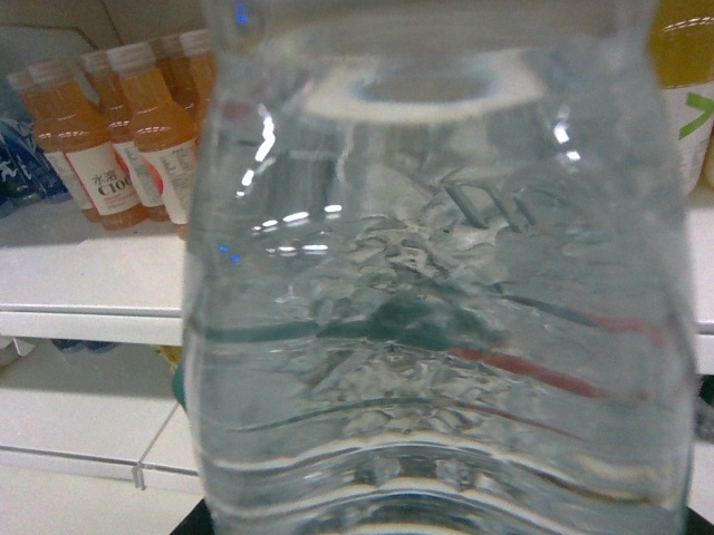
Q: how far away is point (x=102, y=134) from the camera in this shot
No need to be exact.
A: approximately 52 centimetres
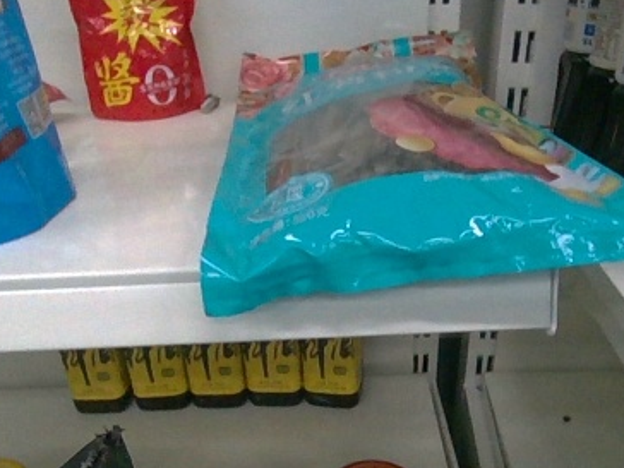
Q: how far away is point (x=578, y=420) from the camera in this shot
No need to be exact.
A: approximately 69 centimetres
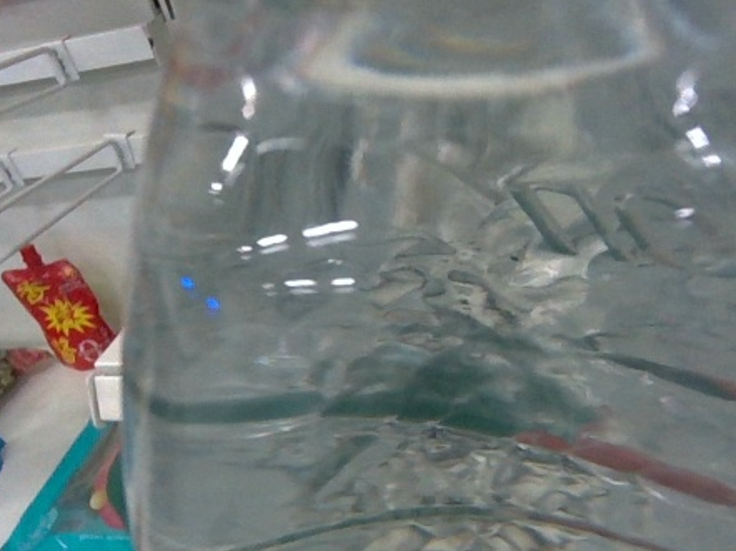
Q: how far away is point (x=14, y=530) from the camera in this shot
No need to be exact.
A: approximately 62 centimetres
